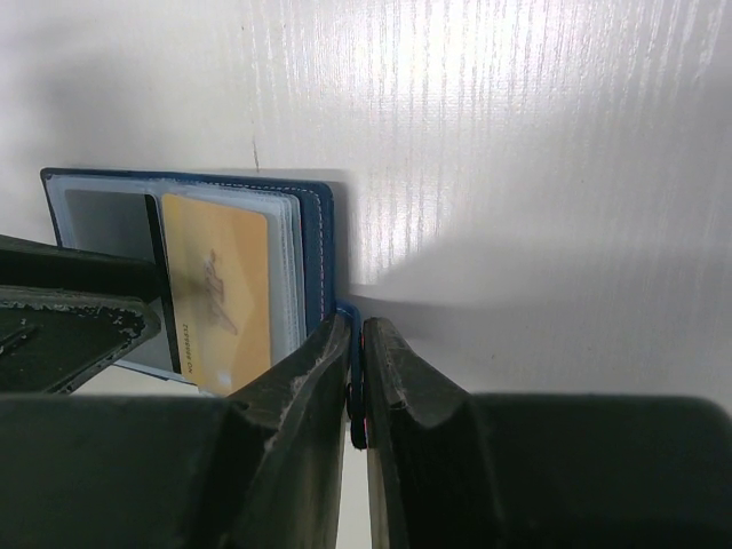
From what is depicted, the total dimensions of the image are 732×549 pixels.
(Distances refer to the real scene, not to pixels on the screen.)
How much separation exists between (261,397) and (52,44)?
0.20 meters

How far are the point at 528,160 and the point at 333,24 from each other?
0.07 metres

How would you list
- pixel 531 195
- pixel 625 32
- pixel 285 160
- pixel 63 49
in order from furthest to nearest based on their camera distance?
1. pixel 63 49
2. pixel 285 160
3. pixel 531 195
4. pixel 625 32

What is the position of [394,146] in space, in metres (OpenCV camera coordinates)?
(0.010, -0.038, 0.139)

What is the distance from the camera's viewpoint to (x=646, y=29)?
0.343 ft

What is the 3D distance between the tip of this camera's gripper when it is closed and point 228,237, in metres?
0.06

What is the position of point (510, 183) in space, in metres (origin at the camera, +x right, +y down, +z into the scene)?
(0.042, -0.025, 0.128)

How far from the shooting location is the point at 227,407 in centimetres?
3.5

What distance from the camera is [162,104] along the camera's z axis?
0.17 m

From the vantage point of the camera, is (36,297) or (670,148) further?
(36,297)

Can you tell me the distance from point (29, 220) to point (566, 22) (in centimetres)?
26.3

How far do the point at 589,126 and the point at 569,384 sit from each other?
0.08 meters

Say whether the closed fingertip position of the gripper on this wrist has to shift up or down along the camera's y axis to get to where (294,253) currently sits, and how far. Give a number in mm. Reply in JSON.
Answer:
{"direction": "up", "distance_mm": 25}

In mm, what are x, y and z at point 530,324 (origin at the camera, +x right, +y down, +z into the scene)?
(51, 16, 138)

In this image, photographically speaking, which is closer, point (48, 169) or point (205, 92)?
point (205, 92)

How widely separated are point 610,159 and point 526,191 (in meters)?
0.02

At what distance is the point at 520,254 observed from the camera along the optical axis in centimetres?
13.3

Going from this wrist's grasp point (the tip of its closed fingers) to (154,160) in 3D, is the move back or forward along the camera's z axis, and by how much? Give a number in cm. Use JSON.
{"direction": "forward", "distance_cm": 3.5}

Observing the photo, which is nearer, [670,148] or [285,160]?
[670,148]

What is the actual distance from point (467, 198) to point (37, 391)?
0.15 m

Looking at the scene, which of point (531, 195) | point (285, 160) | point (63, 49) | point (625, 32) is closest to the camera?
point (625, 32)

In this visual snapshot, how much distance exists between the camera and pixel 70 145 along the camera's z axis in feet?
0.67

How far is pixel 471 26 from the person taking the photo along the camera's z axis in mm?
120

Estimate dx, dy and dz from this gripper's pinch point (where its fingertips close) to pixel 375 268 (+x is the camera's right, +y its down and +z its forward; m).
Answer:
(0.007, -0.020, 0.006)

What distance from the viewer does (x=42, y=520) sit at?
0.092ft

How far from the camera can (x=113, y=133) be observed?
0.19 metres

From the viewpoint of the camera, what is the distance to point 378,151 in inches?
5.59
